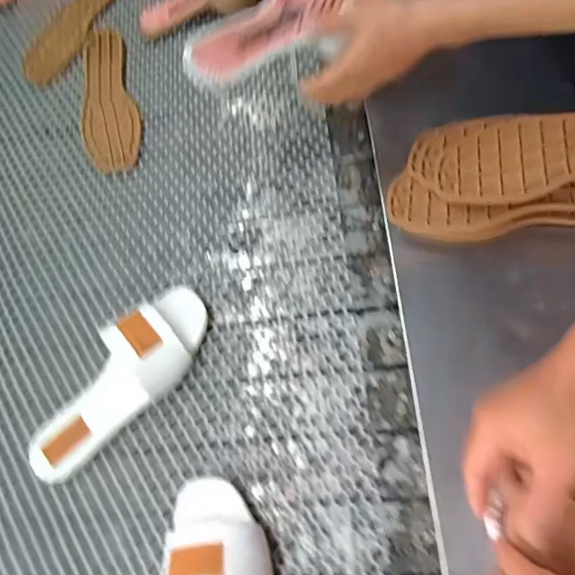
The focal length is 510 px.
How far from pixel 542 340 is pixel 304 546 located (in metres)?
0.306

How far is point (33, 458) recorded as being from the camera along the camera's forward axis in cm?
56.9

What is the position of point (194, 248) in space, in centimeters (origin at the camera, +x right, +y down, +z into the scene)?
(-11.6, -4.9, 63.9)

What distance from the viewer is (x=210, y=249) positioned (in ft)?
2.091

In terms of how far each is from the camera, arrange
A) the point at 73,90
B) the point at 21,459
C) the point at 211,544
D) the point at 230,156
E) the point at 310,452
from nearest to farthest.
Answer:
the point at 211,544, the point at 310,452, the point at 21,459, the point at 230,156, the point at 73,90

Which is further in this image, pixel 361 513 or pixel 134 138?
pixel 134 138

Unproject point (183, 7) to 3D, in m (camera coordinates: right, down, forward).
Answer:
(-0.153, -0.413, 0.750)

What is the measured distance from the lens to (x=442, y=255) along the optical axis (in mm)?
583

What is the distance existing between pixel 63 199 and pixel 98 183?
0.177 ft

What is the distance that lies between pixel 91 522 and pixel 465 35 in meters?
0.608

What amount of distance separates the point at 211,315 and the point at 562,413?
389 mm

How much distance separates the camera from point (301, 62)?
2.345 ft

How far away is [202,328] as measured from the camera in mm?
597

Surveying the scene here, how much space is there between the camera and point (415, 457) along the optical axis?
0.507m

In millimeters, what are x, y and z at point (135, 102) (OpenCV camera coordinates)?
(-221, -268, 738)

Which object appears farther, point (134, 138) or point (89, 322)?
point (134, 138)

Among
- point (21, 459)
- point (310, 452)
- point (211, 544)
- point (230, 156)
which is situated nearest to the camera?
point (211, 544)

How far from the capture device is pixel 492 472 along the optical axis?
0.363 metres

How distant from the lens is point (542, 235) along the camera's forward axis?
0.568m

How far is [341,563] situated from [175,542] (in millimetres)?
159

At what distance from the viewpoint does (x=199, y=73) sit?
1.801 feet

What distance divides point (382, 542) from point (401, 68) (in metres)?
0.457

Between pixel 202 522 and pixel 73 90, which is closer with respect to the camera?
pixel 202 522
